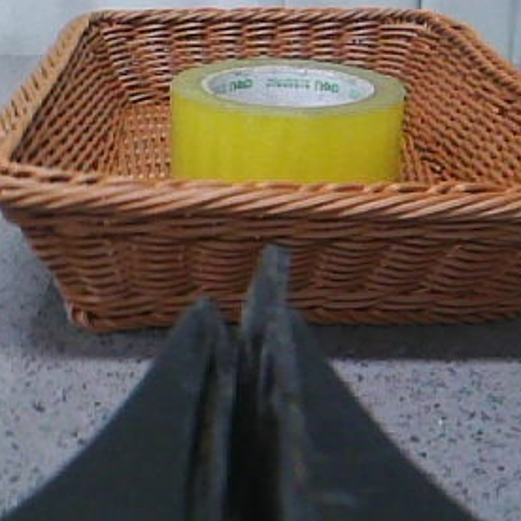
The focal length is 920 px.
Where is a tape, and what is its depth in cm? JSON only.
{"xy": [285, 123], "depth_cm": 38.7}
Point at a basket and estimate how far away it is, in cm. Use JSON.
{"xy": [314, 248], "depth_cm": 30.7}
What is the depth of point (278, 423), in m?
0.089
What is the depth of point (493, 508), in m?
0.255
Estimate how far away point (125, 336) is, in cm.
33.6
